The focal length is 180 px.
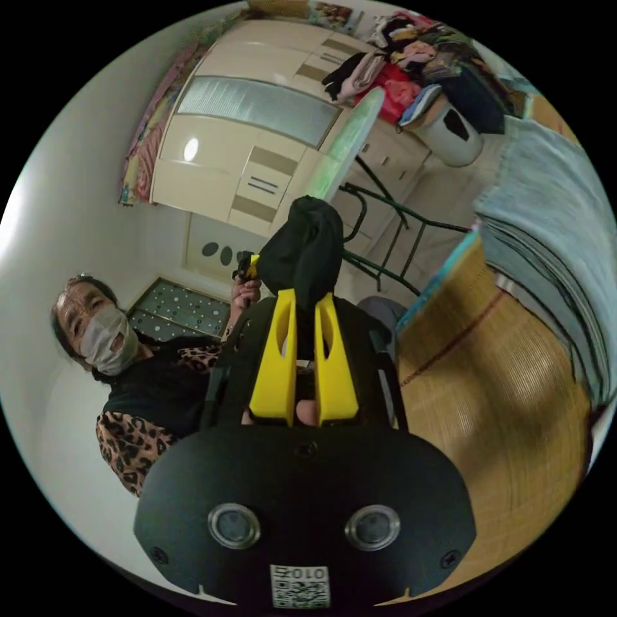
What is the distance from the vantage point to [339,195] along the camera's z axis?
130.2cm
